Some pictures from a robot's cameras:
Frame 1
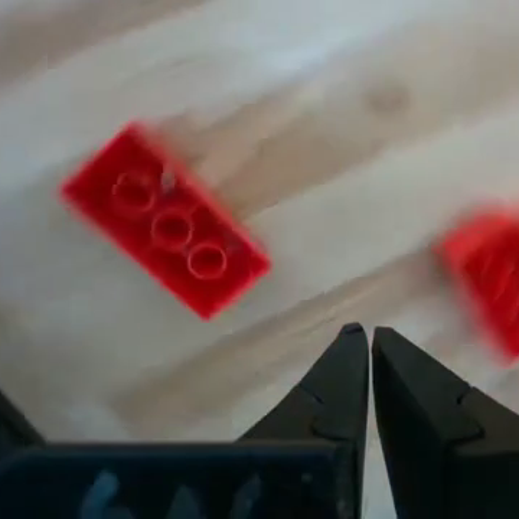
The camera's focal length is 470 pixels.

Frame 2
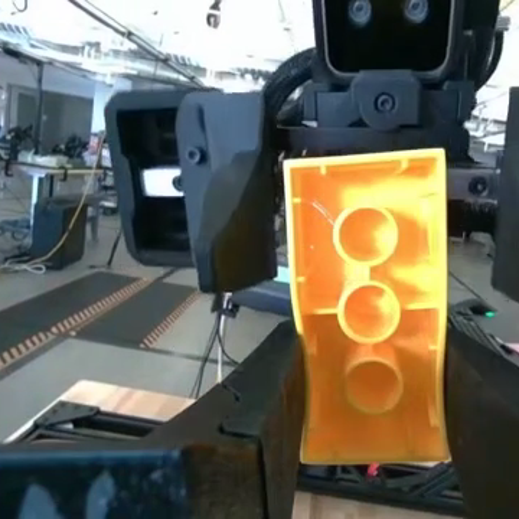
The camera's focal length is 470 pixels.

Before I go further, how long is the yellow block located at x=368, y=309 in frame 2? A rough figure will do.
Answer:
65 mm
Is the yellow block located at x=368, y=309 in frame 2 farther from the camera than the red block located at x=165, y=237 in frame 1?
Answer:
no
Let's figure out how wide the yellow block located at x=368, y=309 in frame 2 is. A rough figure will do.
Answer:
31 mm
